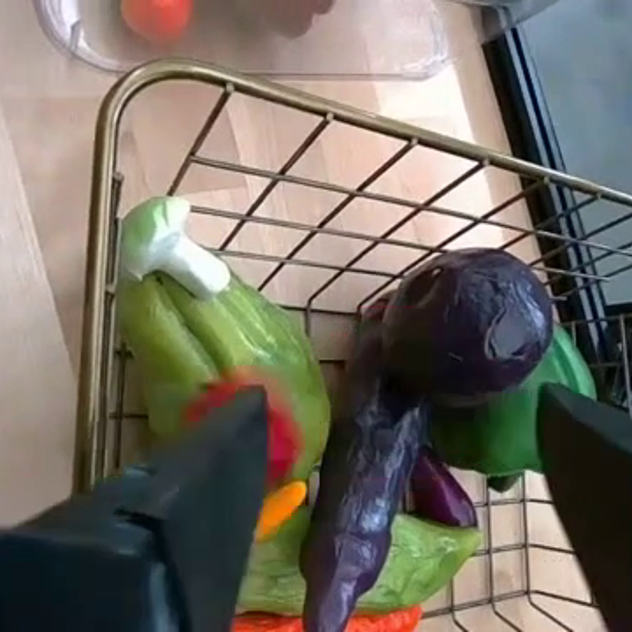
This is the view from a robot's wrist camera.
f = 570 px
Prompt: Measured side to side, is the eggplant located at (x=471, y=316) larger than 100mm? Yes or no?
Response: No.

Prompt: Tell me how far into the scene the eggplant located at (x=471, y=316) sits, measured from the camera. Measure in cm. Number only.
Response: 21.1

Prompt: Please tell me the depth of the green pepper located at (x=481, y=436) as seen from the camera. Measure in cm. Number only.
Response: 26.5

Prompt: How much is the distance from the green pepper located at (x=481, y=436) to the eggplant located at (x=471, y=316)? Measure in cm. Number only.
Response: 7.9

